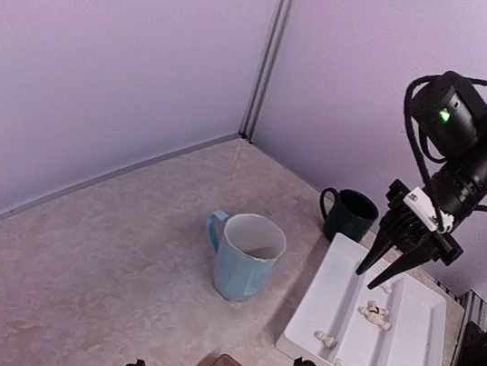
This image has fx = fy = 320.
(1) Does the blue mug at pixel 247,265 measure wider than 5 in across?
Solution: no
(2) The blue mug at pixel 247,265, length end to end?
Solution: 4.6 in
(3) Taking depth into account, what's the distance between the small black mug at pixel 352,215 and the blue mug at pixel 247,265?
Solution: 10.5 in
